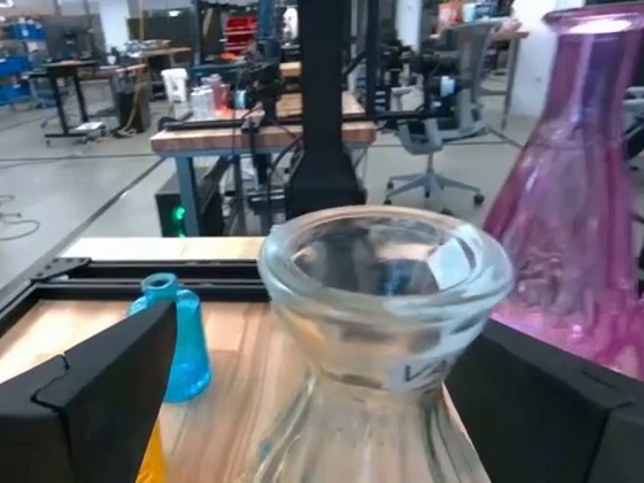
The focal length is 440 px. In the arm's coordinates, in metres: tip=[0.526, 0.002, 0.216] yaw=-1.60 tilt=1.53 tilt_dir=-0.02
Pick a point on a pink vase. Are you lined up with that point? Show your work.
Pink vase: at (557, 222)
Where the gripper would land, going straight down: below the picture
Offset right in the picture ≈ 0.100 m
Offset up in the picture ≈ 0.064 m
Picture right, in the arm's axes = (cos(yaw), sin(yaw)) = (cos(-1.60), sin(-1.60)) = (-0.029, -1.000)
Picture up, in the arm's axes = (-sin(yaw), cos(yaw)) = (1.000, -0.029)
Move = offset right * picture right + offset up * picture up = 0.100 * (-0.029, -1.000) + 0.064 * (1.000, -0.029) = (0.061, -0.102) m
Goal = tip + move = (0.526, 0.002) + (0.061, -0.102) = (0.587, -0.100) m
Length of the move = sqrt(0.061^2 + (-0.102)^2) = 0.119 m
Lined up (within 0.02 m)? 0.119 >= 0.02, so no
